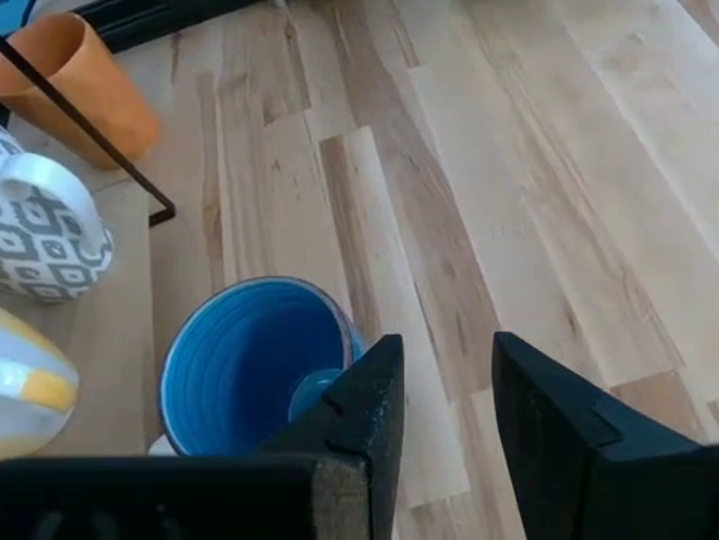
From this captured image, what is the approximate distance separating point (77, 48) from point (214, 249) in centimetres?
20.8

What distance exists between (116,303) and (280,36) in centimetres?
30.4

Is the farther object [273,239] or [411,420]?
[273,239]

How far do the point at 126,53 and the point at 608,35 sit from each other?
0.479m

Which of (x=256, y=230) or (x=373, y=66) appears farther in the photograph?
(x=373, y=66)

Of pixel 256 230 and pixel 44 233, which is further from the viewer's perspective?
pixel 256 230

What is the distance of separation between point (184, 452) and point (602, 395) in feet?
0.573

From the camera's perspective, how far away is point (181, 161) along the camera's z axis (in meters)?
0.437

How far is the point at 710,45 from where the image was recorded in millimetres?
338

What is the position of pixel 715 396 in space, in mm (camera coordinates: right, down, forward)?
(188, 67, 239)

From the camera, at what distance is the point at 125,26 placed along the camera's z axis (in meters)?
0.533

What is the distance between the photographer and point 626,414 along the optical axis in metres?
0.065

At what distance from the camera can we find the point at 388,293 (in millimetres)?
322

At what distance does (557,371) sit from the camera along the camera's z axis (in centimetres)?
8.1

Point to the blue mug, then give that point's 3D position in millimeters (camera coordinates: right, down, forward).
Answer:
(252, 360), at (-56, 48, 263)

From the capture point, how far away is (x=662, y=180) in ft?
0.989

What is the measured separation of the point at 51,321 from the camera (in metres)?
0.331

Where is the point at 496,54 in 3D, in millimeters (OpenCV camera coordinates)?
(114, -178, 393)
